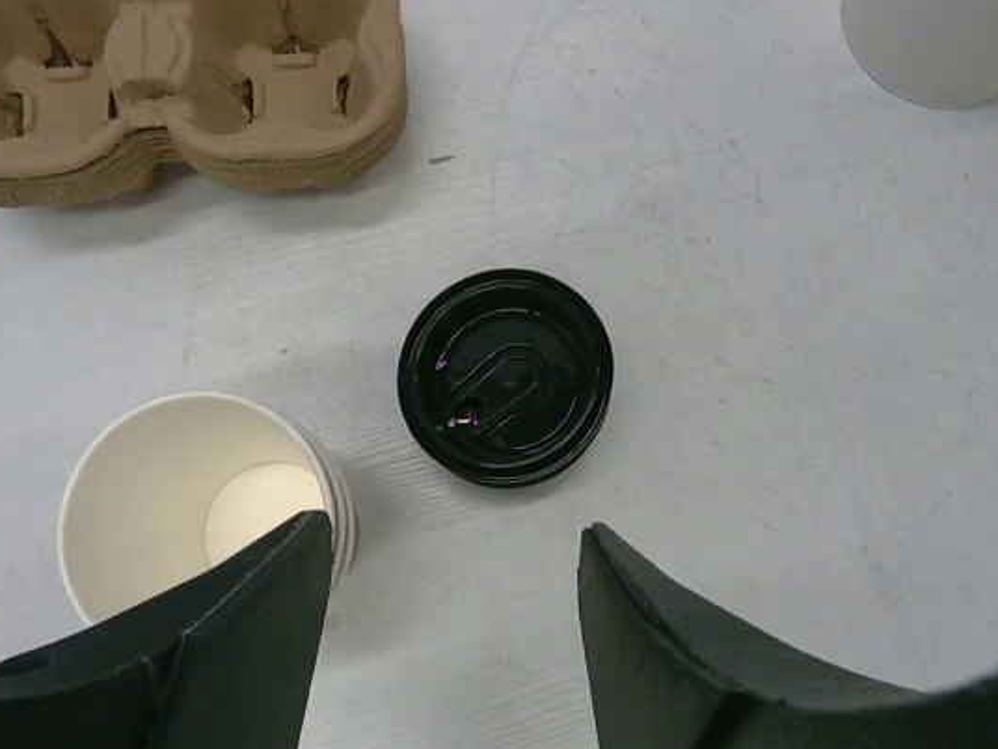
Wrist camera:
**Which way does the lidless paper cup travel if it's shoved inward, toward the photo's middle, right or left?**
right

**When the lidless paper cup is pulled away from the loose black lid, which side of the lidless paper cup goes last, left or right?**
right

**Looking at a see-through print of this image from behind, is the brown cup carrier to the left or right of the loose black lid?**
right

